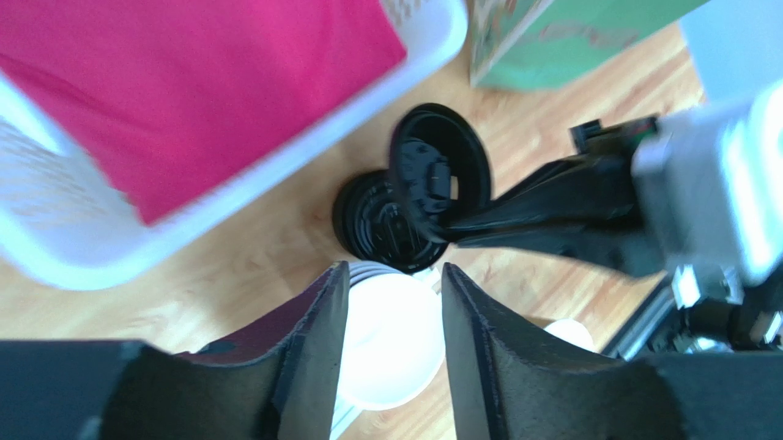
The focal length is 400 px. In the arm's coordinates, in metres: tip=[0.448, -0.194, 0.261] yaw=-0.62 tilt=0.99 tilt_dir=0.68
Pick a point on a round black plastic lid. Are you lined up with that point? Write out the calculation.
Round black plastic lid: pixel (376, 234)
Going straight down, the gripper lands at: (296, 256)
Error right in the picture ≈ 0.056 m
Error up in the picture ≈ 0.021 m
Picture right, in the arm's axes = (cos(yaw), sin(yaw)) = (cos(-0.62), sin(-0.62)) = (0.814, -0.581)
Picture up, in the arm's axes = (-sin(yaw), cos(yaw)) = (0.581, 0.814)
Move = error right * picture right + error up * picture up = 0.056 * (0.814, -0.581) + 0.021 * (0.581, 0.814) = (0.058, -0.015) m
New position = tip + move = (0.448, -0.194) + (0.058, -0.015) = (0.506, -0.209) m
Length of the move = sqrt(0.058^2 + (-0.015)^2) = 0.060 m
Lined up (within 0.02 m)? 0.060 >= 0.02, so no
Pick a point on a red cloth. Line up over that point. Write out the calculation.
Red cloth: pixel (180, 83)
Going straight down, the gripper lands at: (296, 256)
Error right in the picture ≈ -0.093 m
Error up in the picture ≈ 0.116 m
Picture right, in the arm's axes = (cos(yaw), sin(yaw)) = (cos(-0.62), sin(-0.62)) = (0.814, -0.581)
Picture up, in the arm's axes = (-sin(yaw), cos(yaw)) = (0.581, 0.814)
Move = error right * picture right + error up * picture up = -0.093 * (0.814, -0.581) + 0.116 * (0.581, 0.814) = (-0.008, 0.148) m
New position = tip + move = (0.448, -0.194) + (-0.008, 0.148) = (0.440, -0.046) m
Length of the move = sqrt((-0.008)^2 + 0.148^2) = 0.148 m
Lined up already (within 0.02 m)? 0.148 >= 0.02, so no
